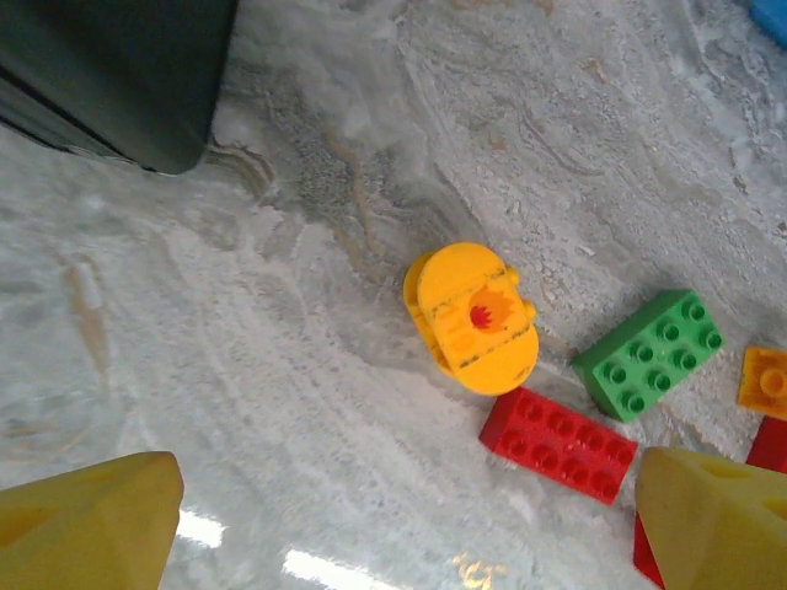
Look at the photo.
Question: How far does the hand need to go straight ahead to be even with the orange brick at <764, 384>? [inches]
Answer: approx. 5.1 inches

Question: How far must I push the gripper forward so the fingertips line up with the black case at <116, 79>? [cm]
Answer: approx. 5.4 centimeters

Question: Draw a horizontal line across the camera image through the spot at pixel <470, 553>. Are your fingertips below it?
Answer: no

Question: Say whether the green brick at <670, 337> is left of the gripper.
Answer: no

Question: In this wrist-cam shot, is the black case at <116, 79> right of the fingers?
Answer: no

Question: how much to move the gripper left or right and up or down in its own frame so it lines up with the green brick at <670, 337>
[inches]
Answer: right by 4.8 inches / down by 1.6 inches

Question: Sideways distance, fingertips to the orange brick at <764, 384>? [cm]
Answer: right by 17.9 centimeters

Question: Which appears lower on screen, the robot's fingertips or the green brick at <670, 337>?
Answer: the robot's fingertips

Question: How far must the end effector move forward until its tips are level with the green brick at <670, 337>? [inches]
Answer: approx. 4.8 inches

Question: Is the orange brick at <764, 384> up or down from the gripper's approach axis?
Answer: down

